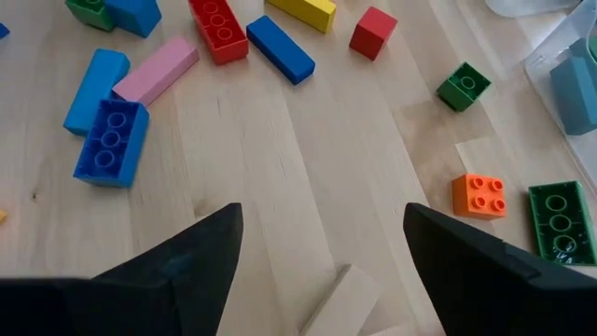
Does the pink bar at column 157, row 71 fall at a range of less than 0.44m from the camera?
yes
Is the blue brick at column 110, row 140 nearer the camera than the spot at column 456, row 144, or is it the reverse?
The blue brick at column 110, row 140 is the nearer one.
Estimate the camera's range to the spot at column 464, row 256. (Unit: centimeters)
About 7.7cm.
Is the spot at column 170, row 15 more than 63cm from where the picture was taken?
no
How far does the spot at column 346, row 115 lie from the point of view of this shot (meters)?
It's about 0.275m away.
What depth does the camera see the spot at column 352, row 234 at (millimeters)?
Depth: 239mm.
